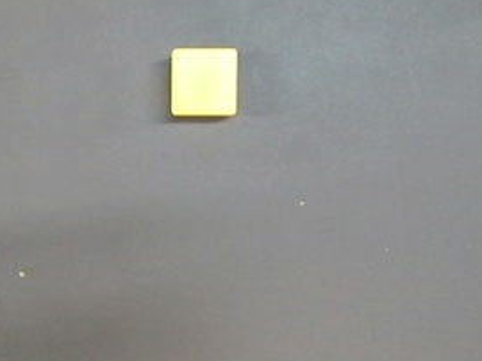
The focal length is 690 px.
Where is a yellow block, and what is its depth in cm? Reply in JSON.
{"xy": [206, 72], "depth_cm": 52.2}
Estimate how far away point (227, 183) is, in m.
0.582
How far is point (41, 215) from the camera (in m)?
0.591
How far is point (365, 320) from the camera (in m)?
0.597
